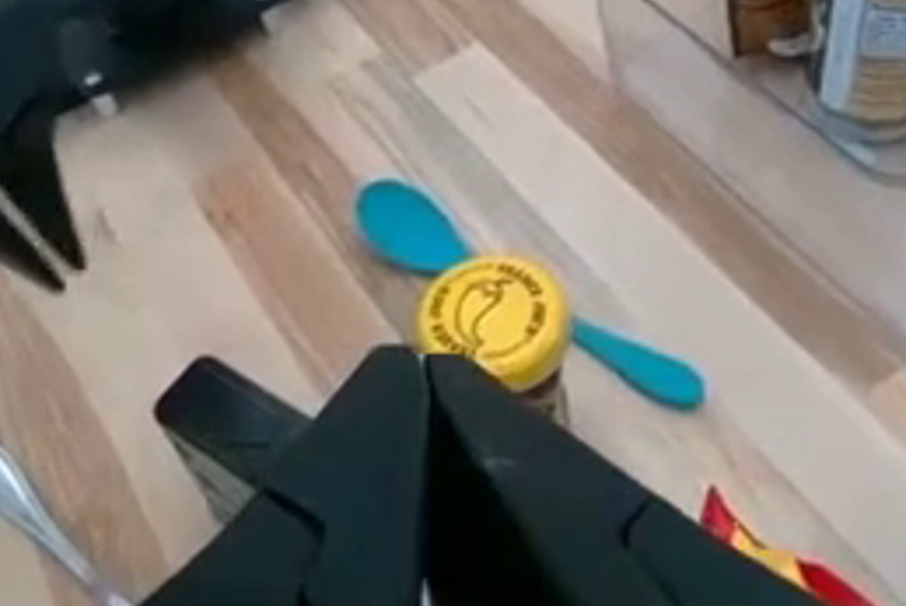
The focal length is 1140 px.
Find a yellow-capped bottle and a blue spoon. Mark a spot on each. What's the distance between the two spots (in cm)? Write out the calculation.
Yellow-capped bottle: pixel (494, 306), depth ≈ 37.0 cm
Blue spoon: pixel (407, 229), depth ≈ 52.9 cm
Gap in the image plane ≈ 2.7 cm
Depth gap = 52.9 - 37.0 = 15.9 cm
Straight-line distance = √(gap in the image plane² + depth gap²) = √(2.7² + 15.9²) = 16.1 cm
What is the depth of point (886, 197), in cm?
49.5
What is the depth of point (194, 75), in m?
0.647
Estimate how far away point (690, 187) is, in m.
0.522
